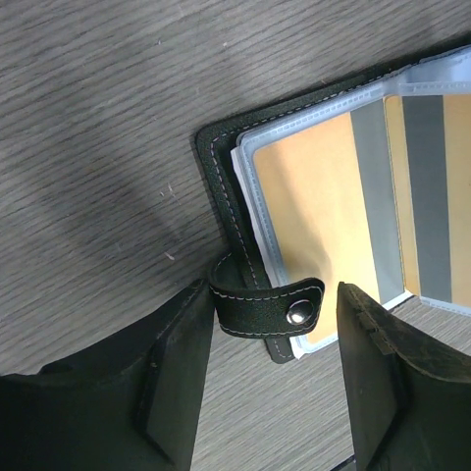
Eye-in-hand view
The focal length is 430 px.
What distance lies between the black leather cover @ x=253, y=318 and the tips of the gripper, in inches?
0.7 in
